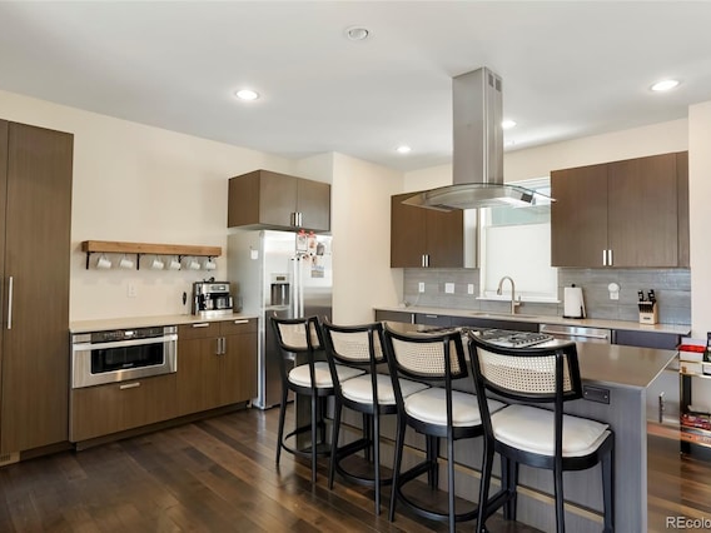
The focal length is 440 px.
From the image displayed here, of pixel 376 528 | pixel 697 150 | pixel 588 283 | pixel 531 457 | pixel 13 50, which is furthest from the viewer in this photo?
pixel 588 283

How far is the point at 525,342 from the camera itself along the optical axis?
100 inches

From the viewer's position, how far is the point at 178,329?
3700 mm

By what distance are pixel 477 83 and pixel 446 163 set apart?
8.44 feet

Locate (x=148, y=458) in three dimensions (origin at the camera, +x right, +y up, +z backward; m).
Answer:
(-1.50, -1.39, -3.12)

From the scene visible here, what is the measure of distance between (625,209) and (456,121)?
1.93 meters

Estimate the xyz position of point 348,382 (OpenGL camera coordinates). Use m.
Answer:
(-0.04, -0.71, -2.68)

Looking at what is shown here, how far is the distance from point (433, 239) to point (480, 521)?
366 centimetres

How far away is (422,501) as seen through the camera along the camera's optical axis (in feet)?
8.23

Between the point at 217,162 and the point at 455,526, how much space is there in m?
4.01

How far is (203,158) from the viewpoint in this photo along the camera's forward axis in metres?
4.55

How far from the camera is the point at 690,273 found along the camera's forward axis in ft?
12.5

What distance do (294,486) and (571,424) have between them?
1681mm

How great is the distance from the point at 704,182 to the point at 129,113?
15.7 ft

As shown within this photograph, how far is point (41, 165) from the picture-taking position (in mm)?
3089

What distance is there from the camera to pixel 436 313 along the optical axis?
4887 millimetres

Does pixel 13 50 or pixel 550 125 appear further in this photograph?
pixel 550 125

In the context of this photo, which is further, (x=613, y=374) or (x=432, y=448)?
(x=432, y=448)

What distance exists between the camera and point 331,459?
2695 mm

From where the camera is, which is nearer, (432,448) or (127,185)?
(432,448)

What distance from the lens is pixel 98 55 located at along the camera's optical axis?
2779 millimetres

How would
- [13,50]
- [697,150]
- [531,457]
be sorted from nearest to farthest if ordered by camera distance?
[531,457]
[13,50]
[697,150]

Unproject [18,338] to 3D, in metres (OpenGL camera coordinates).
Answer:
(-2.34, -0.50, -2.97)
